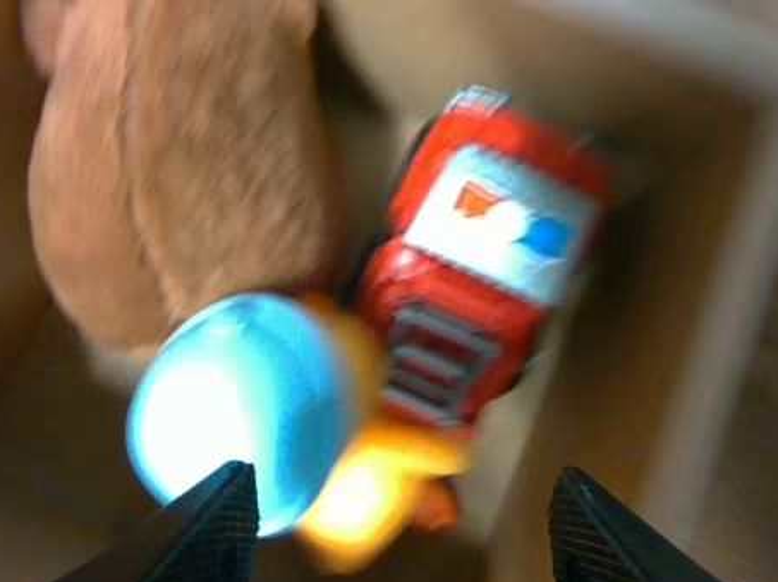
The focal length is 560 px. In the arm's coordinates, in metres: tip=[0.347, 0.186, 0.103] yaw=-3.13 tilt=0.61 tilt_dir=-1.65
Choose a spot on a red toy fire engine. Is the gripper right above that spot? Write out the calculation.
Red toy fire engine: at (502, 196)
Where the gripper would land: (383, 472)
Error right in the image ≈ 0.031 m
Error up in the image ≈ 0.073 m
Image right, in the arm's axes = (cos(yaw), sin(yaw)) = (cos(-3.13), sin(-3.13)) = (-1.000, -0.012)
Image up, in the arm's axes = (-sin(yaw), cos(yaw)) = (0.012, -1.000)
Move = error right × image right + error up × image up = 0.031 × (-1.000, -0.012) + 0.073 × (0.012, -1.000) = (-0.030, -0.073) m
Goal = tip + move = (0.347, 0.186) + (-0.030, -0.073) = (0.317, 0.113) m
Distance to move = √((-0.030)² + (-0.073)²) = 0.079 m
Lined up (within 0.02 m)? 0.079 ≥ 0.02, so no
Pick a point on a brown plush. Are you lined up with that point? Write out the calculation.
Brown plush: at (186, 208)
Where the gripper would land: (383, 472)
Error right in the image ≈ -0.046 m
Error up in the image ≈ 0.062 m
Image right, in the arm's axes = (cos(yaw), sin(yaw)) = (cos(-3.13), sin(-3.13)) = (-1.000, -0.012)
Image up, in the arm's axes = (-sin(yaw), cos(yaw)) = (0.012, -1.000)
Move = error right × image right + error up × image up = -0.046 × (-1.000, -0.012) + 0.062 × (0.012, -1.000) = (0.047, -0.061) m
Goal = tip + move = (0.347, 0.186) + (0.047, -0.061) = (0.394, 0.125) m
Distance to move = √(0.047² + (-0.061)²) = 0.077 m
Lined up (within 0.02 m)? 0.077 ≥ 0.02, so no
